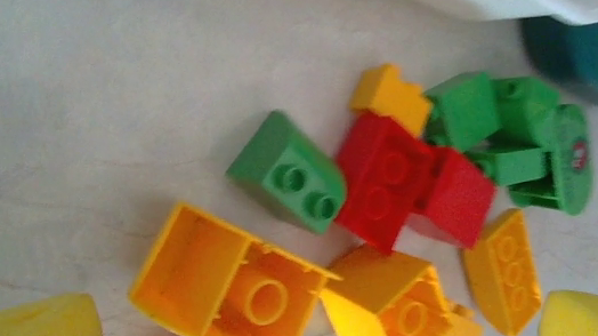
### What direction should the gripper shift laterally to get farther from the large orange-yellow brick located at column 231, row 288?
Right

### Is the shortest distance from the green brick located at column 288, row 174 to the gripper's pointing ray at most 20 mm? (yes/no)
Yes

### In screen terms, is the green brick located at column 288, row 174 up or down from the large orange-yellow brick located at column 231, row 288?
Up

